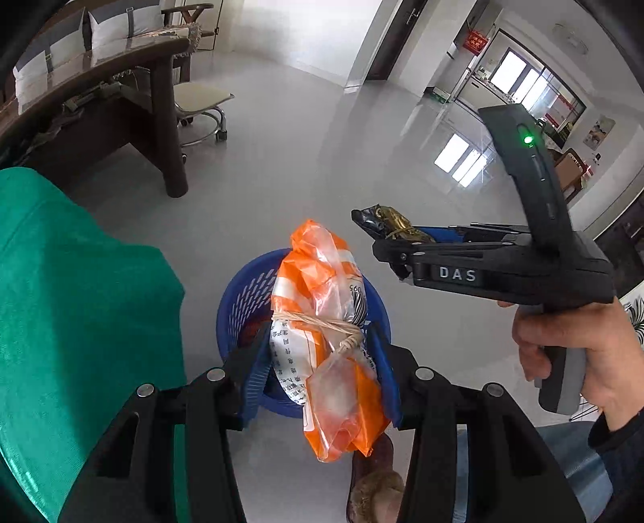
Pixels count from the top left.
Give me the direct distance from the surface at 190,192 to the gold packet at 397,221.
~69.0 cm
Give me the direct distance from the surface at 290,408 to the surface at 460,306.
~72.7 cm
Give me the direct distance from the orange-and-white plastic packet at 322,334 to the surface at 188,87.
~102.5 cm
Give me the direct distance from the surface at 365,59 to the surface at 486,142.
~216.2 cm
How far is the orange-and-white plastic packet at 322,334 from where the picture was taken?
~10.1 cm
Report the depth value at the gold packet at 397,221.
~20.1 cm
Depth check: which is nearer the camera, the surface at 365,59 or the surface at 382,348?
the surface at 382,348
